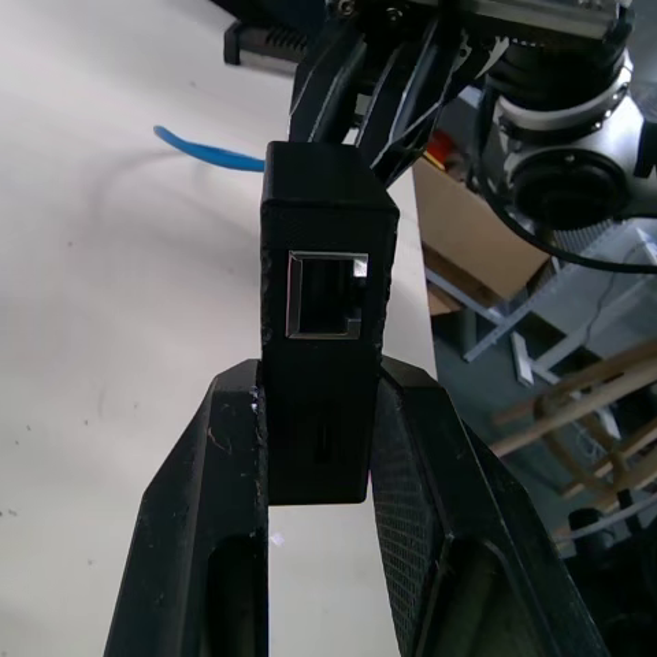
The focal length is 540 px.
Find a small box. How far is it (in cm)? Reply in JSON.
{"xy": [320, 368], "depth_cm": 8.9}
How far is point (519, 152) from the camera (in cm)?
30.2
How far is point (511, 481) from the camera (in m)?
0.066
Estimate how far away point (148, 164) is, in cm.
33.5
